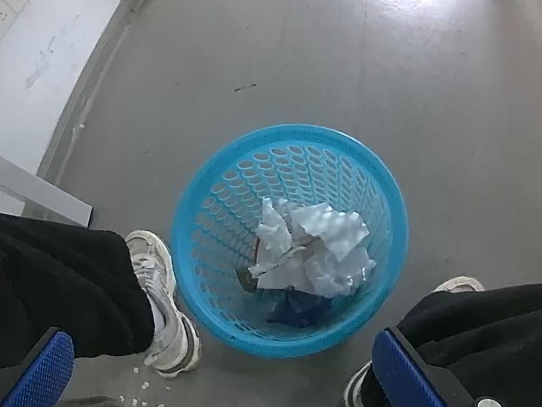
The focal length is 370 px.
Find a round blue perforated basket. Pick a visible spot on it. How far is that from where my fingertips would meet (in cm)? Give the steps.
Where the fingertips would meet: pixel (225, 333), depth: about 12.9 cm
Round blue perforated basket: pixel (192, 203), depth: about 46.6 cm
Forward = object depth - fingertip depth = 46.6 - 12.9 = 33.7 cm
Right of the fingertips: about -3.8 cm
Down from the fingertips: about -7.0 cm
Distance = sqrt(forward^2 + right^2 + down^2) = sqrt(33.7^2 + (-3.8)^2 + (-7.0)^2) = 34.6 cm
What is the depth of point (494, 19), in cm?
62.5
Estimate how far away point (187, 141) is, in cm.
80.1
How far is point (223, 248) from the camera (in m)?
0.55
